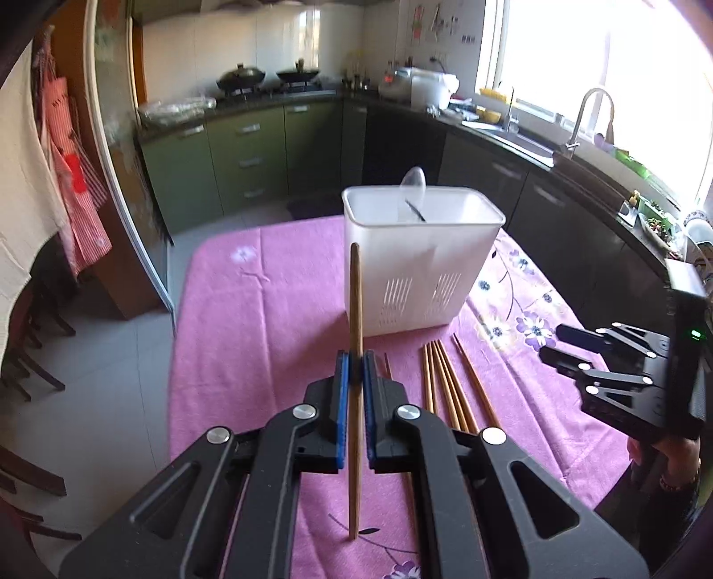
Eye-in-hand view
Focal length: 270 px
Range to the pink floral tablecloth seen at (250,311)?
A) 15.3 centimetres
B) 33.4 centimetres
B

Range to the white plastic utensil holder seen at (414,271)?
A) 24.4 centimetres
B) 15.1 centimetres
A

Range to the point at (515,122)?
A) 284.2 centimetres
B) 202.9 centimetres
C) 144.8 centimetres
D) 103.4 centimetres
D

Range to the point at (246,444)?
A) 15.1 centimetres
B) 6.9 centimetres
B

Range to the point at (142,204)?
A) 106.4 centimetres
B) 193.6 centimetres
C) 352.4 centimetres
A

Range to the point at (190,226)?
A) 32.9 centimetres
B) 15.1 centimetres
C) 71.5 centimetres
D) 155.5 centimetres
D

